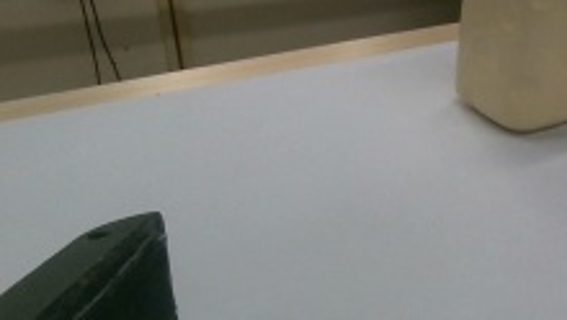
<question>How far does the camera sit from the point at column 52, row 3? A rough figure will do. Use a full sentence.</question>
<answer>Looking through the camera, the point at column 52, row 3 is about 141 cm away.</answer>
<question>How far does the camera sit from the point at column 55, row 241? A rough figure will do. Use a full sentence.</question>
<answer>Looking through the camera, the point at column 55, row 241 is about 29 cm away.</answer>
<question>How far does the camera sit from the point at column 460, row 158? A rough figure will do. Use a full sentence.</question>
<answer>Looking through the camera, the point at column 460, row 158 is about 34 cm away.</answer>
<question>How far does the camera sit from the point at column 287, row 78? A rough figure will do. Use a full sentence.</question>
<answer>Looking through the camera, the point at column 287, row 78 is about 46 cm away.</answer>
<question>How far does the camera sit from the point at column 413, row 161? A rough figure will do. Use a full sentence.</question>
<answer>Looking through the camera, the point at column 413, row 161 is about 34 cm away.</answer>
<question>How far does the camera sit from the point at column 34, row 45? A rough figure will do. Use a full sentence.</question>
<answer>Looking through the camera, the point at column 34, row 45 is about 143 cm away.</answer>
